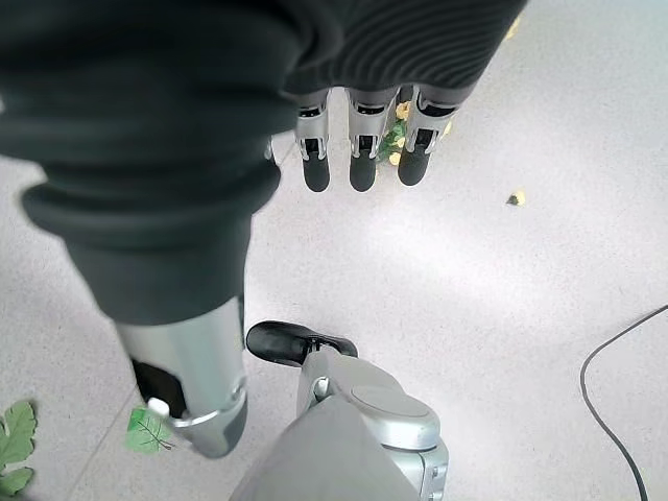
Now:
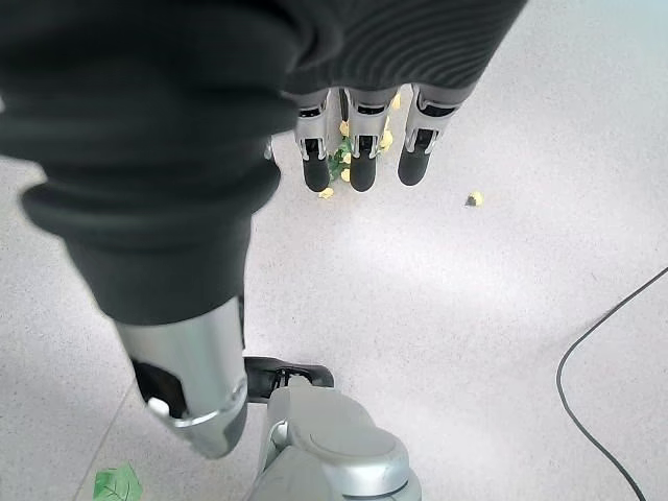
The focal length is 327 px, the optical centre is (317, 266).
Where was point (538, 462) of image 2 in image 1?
[538, 455]
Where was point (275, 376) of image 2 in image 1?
[305, 343]
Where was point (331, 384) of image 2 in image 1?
[356, 357]
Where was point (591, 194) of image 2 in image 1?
[632, 208]
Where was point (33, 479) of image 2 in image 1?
[73, 408]
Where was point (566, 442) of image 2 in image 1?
[567, 440]
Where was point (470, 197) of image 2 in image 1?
[512, 196]
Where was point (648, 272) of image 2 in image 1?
out of view
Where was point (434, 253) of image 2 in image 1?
[469, 247]
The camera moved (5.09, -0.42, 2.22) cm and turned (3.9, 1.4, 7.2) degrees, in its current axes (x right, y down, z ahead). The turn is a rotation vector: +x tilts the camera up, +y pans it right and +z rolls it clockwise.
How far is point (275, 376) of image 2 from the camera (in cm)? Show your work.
Match in image 1: (305, 343)
Lens distortion: small
Without the rotation = (305, 343) rotated by (-3.9, -1.4, -7.2) degrees = (308, 368)
Disparity in x = 308 - 275 = 33 px
Pixels from centre = 308 - 317 = -9 px
Depth = (focal length * move right - pixels from centre * move ahead) / disparity = (327 * 5.09 - (-9) * 2.22) / 33 = (1664.43 - (-19.98)) / 33 = 1684.41 / 33 = 51.0 cm
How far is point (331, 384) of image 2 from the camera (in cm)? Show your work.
Match in image 1: (356, 357)
Lens distortion: small
Without the rotation = (356, 357) rotated by (-3.9, -1.4, -7.2) degrees = (361, 376)
Disparity in x = 361 - 331 = 30 px
Pixels from centre = 361 - 317 = 44 px
Depth = (focal length * move right - pixels from centre * move ahead) / disparity = (327 * 5.09 - 44 * 2.22) / 30 = (1664.43 - 97.68) / 30 = 1566.75 / 30 = 52.2 cm
